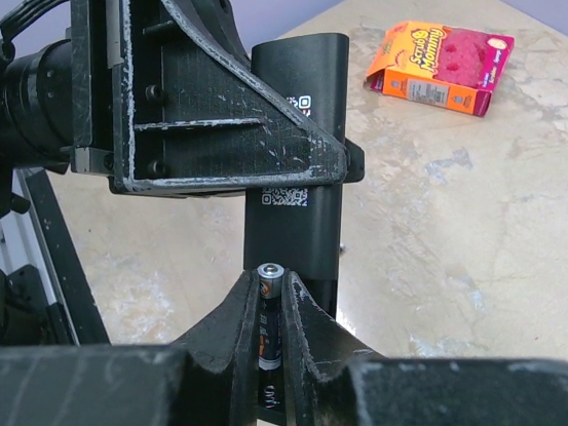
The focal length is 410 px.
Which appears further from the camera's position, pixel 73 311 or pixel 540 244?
pixel 73 311

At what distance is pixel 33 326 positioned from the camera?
426 mm

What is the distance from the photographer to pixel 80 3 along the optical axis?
156mm

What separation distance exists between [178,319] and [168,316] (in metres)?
0.012

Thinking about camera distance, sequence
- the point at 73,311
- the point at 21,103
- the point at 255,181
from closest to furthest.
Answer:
1. the point at 255,181
2. the point at 21,103
3. the point at 73,311

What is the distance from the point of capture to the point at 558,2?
0.552 metres

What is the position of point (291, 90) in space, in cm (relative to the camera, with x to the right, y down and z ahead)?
(0.3, -4.5, 15.0)

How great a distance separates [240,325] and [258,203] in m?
0.070

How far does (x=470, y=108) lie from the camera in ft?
1.650

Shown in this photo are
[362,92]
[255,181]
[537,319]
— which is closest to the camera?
[255,181]

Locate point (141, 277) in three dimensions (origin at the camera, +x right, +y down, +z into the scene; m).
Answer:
(-0.169, 0.077, 0.470)

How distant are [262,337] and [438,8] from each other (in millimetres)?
647

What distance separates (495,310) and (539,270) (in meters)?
0.064

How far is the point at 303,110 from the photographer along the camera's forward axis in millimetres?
148

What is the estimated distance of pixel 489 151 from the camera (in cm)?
48.3

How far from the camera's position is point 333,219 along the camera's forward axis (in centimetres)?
14.7

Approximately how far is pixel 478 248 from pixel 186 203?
34.3 centimetres

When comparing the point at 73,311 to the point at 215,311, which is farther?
the point at 73,311

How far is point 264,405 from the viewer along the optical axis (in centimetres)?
15.3

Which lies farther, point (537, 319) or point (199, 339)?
point (537, 319)

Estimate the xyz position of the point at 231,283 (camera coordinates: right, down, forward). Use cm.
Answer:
(-5.9, 7.9, 44.7)

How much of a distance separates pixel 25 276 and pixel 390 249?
0.440 meters

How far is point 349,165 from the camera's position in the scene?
0.151 m
